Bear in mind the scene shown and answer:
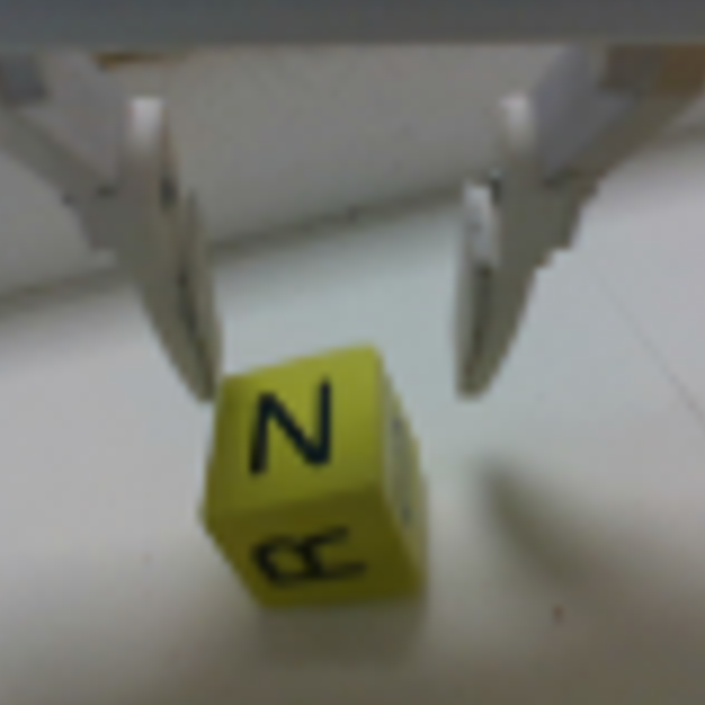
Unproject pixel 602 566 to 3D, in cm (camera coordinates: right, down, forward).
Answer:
(4.9, 4.2, 18.6)

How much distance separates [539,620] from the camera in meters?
0.179

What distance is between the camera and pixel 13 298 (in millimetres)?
284

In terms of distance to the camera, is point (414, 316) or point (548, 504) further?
point (414, 316)

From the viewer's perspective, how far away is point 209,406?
23.6 centimetres

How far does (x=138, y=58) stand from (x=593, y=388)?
0.468 ft

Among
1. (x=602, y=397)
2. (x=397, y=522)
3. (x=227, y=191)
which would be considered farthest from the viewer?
(x=227, y=191)

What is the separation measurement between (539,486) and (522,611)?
3.1cm

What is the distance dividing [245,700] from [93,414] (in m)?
0.094

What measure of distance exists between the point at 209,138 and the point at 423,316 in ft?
0.262

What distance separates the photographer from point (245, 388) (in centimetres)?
18.0

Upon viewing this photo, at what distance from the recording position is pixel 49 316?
0.275 meters

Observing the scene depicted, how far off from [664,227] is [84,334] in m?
0.167

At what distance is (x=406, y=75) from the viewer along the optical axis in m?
0.268

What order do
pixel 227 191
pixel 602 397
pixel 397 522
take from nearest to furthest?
pixel 397 522, pixel 602 397, pixel 227 191

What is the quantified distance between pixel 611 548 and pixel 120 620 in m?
0.100

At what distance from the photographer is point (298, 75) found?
261mm

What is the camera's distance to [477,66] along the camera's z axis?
27.2 centimetres

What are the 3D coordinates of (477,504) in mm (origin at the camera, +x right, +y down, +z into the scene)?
(27, 33, 202)

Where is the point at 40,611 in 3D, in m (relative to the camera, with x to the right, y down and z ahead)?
(-0.065, 0.054, 0.198)

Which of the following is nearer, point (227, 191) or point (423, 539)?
point (423, 539)

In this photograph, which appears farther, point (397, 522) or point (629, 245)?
point (629, 245)

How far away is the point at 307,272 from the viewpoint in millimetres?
274
